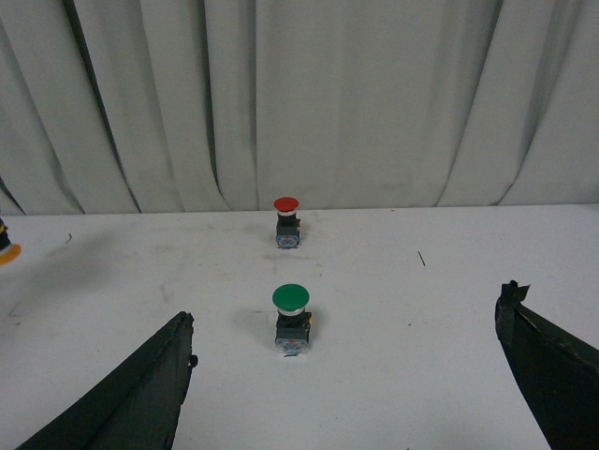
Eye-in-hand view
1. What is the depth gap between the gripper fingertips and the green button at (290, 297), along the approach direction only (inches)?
8.5
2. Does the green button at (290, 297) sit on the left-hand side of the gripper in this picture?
Yes
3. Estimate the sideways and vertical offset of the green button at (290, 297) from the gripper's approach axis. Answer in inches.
0.7 to the left, then 7.0 down
